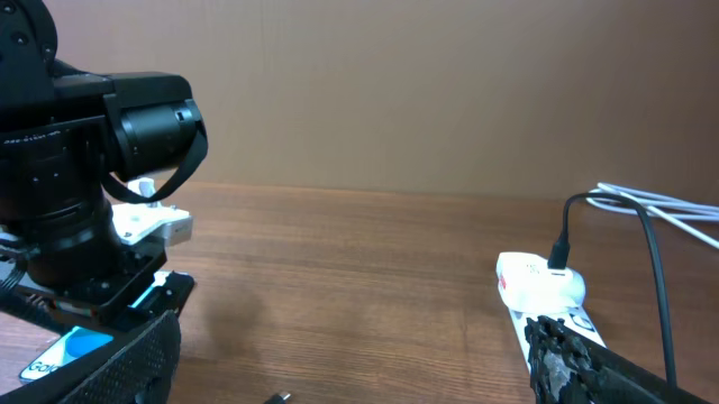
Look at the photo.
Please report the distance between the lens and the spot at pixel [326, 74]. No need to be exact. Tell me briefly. The depth is 572 millimeters.
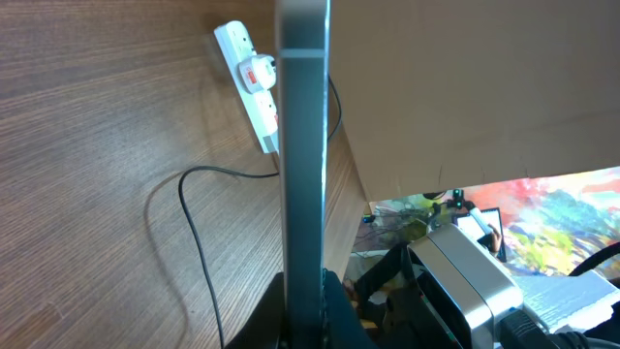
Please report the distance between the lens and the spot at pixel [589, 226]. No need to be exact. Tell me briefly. The depth is 2169 millimeters.
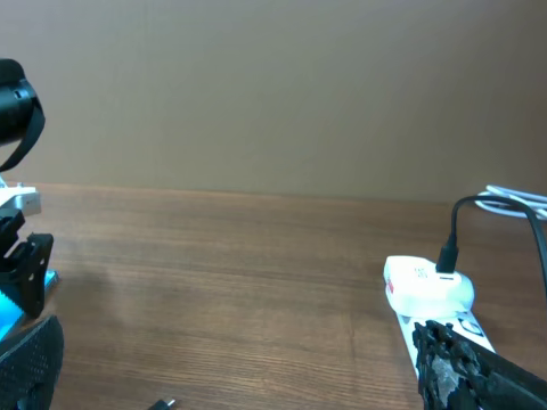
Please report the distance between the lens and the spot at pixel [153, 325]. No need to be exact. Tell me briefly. The depth is 348 millimeters.
